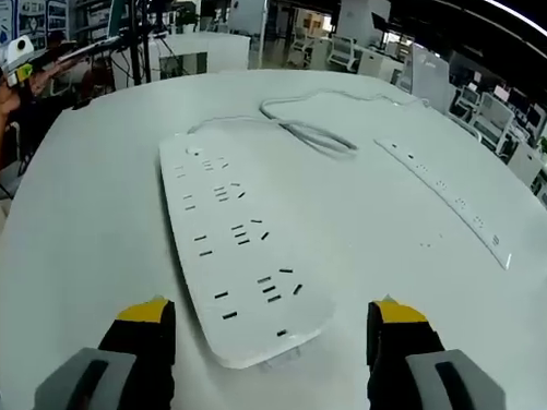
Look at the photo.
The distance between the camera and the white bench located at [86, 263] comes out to 14.3 cm.
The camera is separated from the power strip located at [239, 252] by 13.3 cm.
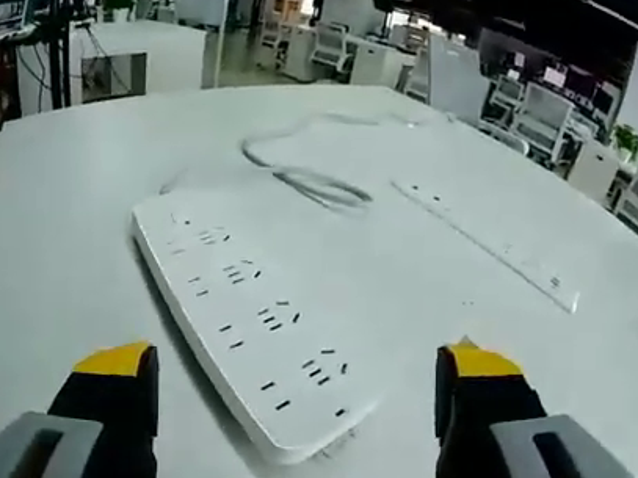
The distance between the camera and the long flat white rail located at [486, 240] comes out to 37.3 cm.
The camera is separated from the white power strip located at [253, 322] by 17.7 cm.
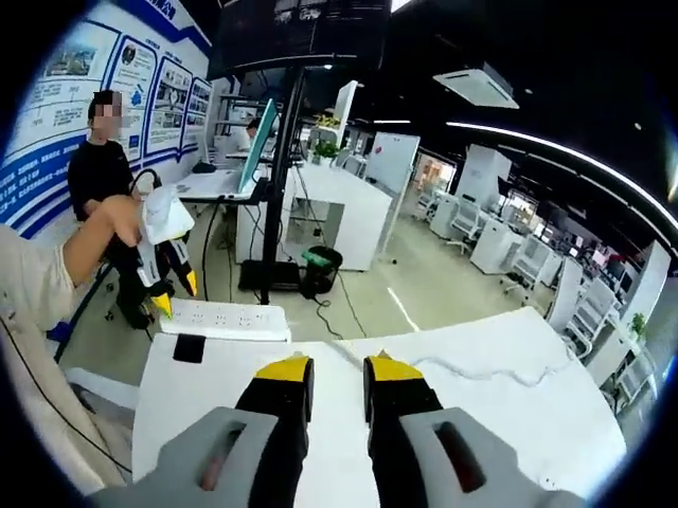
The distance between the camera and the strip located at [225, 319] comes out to 32.7 cm.
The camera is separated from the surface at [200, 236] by 200.4 cm.
